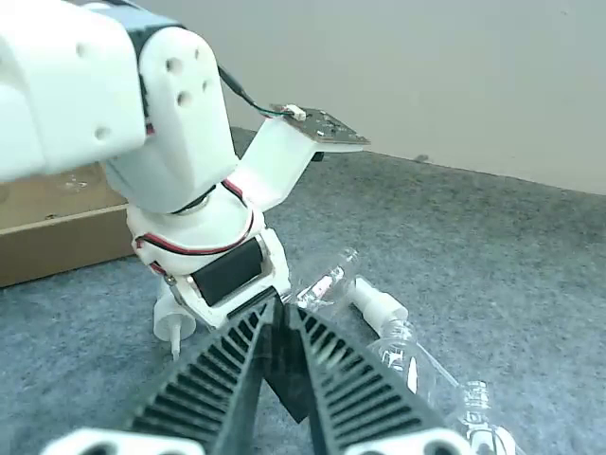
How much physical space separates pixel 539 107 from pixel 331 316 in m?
0.29

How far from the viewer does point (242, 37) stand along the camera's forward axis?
0.43m

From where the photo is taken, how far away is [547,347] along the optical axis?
26.7 cm

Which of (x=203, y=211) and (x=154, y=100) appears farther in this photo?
(x=203, y=211)

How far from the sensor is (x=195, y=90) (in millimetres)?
125

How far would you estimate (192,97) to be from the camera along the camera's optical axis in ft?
0.41

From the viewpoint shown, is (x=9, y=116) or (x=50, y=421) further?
(x=50, y=421)

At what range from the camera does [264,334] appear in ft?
0.38

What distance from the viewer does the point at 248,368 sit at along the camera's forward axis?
0.10m

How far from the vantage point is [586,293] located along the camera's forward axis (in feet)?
1.02

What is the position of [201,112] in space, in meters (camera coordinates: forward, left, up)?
(0.130, 0.034, 0.035)

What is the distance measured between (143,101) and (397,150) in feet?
1.21

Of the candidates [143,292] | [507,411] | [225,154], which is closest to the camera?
[225,154]

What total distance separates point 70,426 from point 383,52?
0.38 meters

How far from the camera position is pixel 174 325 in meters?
0.24

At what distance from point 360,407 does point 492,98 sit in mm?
389

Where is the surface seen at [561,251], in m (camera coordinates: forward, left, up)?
(0.347, -0.200, -0.019)
